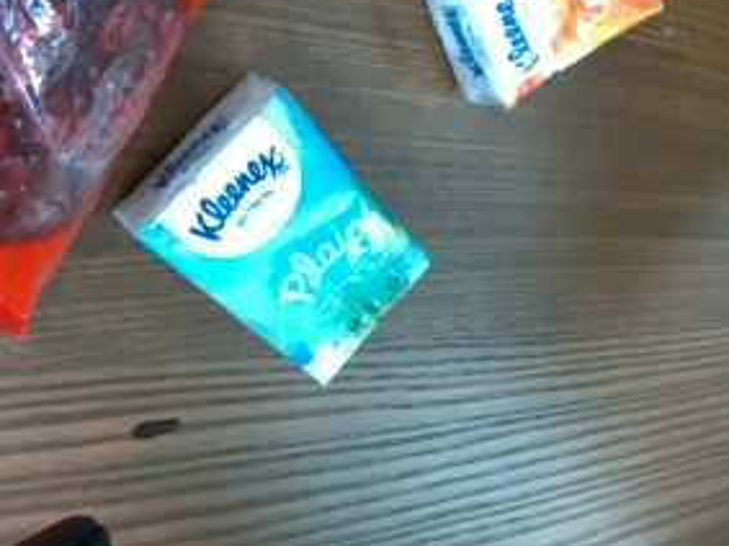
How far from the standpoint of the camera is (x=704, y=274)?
375mm

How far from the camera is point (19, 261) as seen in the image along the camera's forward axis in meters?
0.200

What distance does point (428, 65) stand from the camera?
0.265 metres

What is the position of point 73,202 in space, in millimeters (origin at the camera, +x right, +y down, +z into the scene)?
(-60, -15, 195)

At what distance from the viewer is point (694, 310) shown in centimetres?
38.1

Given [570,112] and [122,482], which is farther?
[570,112]

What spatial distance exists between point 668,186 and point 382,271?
0.161 m

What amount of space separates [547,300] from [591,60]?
9.5 cm

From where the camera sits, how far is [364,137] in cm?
26.3

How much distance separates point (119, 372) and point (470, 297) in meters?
0.121

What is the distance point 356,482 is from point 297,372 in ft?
0.184

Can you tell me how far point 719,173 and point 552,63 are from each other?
0.151 metres

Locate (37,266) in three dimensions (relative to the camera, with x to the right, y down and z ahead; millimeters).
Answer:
(-71, -1, 204)

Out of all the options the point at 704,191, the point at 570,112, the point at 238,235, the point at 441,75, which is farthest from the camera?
the point at 704,191

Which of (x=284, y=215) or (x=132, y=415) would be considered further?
(x=132, y=415)

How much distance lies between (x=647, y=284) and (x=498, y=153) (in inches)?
4.42

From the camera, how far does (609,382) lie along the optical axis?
367mm

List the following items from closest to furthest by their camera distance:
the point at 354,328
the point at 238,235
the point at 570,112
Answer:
the point at 238,235, the point at 354,328, the point at 570,112

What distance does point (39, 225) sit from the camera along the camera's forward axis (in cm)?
19.4

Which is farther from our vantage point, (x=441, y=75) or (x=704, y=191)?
(x=704, y=191)

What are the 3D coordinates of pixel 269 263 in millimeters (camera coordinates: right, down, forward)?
(-23, -2, 227)

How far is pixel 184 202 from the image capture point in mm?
213

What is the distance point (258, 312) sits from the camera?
232 mm
